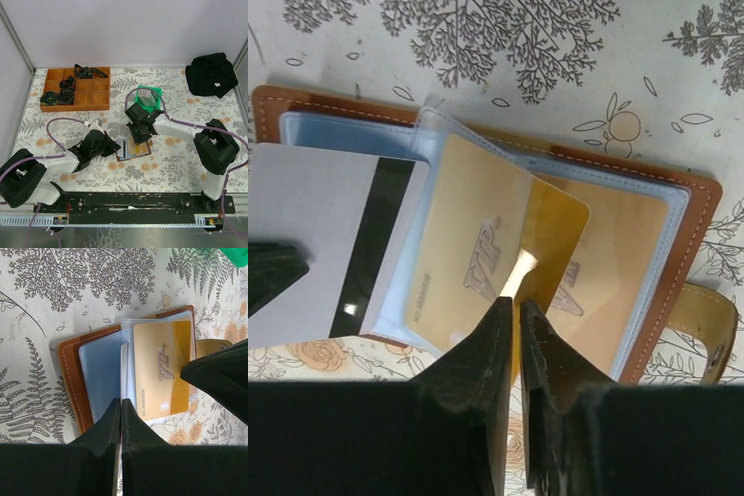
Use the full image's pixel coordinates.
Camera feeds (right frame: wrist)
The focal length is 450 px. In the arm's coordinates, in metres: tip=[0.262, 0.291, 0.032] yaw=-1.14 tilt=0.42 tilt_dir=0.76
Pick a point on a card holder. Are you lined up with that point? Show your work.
Card holder: at (685, 222)
Spot straight below the gripper: (526, 267)
Offset right in the image ≈ 0.056 m
Offset up in the image ≈ 0.025 m
Image right, in the arm's axes = (cos(yaw), sin(yaw)) = (cos(-1.14), sin(-1.14)) = (0.418, -0.909)
Image up, in the arm's axes = (-sin(yaw), cos(yaw)) = (0.909, 0.418)
Move = offset right × image right + offset up × image up = 0.056 × (0.418, -0.909) + 0.025 × (0.909, 0.418) = (0.046, -0.040) m
Goal = tip + move = (0.262, 0.291) + (0.046, -0.040) = (0.308, 0.251) m
Length of the move = √(0.046² + (-0.040)²) = 0.061 m
Lined up (within 0.02 m)? 0.061 ≥ 0.02, so no
